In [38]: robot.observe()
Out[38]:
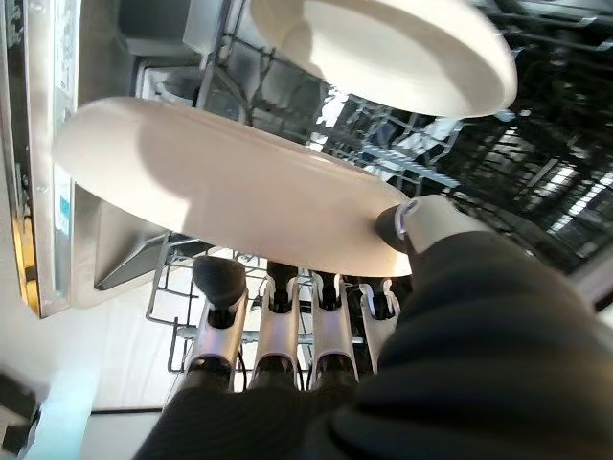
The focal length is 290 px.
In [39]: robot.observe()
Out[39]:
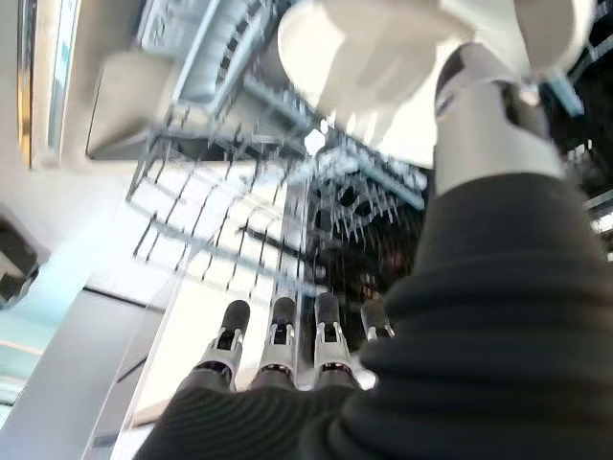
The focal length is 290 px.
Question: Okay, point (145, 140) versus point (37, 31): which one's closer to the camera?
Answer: point (37, 31)

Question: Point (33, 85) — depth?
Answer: approx. 30.9cm

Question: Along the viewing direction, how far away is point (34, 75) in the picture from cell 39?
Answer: approx. 30.1cm

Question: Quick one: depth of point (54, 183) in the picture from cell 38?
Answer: approx. 29.5cm

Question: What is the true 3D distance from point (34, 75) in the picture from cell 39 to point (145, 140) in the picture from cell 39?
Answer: approx. 14.2cm

